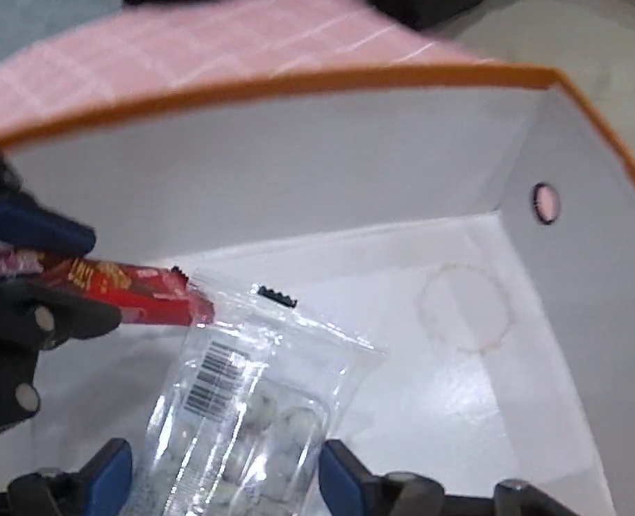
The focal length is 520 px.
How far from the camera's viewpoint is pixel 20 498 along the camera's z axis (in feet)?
0.237

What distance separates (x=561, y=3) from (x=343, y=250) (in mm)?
492

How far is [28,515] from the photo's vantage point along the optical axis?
0.067m

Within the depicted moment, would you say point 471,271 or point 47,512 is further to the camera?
point 471,271

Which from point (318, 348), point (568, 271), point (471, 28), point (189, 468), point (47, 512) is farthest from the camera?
point (471, 28)

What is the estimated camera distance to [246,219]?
27.5cm

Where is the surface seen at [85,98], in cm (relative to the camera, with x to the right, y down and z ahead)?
(-17.5, -13.1, 36.5)

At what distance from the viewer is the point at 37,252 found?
154 mm

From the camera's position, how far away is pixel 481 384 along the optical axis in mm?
258

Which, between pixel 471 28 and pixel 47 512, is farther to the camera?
pixel 471 28

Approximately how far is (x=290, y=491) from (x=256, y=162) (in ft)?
0.516

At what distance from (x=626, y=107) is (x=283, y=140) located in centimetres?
38.8

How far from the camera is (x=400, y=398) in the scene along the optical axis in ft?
0.823

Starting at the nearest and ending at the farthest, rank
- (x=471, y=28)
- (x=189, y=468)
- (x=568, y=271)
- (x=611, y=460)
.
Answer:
1. (x=189, y=468)
2. (x=611, y=460)
3. (x=568, y=271)
4. (x=471, y=28)

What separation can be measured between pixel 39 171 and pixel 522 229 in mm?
264

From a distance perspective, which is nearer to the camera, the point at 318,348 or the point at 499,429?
the point at 318,348

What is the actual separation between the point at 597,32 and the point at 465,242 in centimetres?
40.5

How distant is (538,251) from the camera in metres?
0.286

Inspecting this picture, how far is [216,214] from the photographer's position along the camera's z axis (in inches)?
10.44

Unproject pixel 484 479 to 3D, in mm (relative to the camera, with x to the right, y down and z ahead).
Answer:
(85, 104, 229)

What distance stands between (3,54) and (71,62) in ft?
3.488

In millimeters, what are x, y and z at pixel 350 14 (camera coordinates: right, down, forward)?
(39, -236, 464)

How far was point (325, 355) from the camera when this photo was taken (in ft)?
0.491
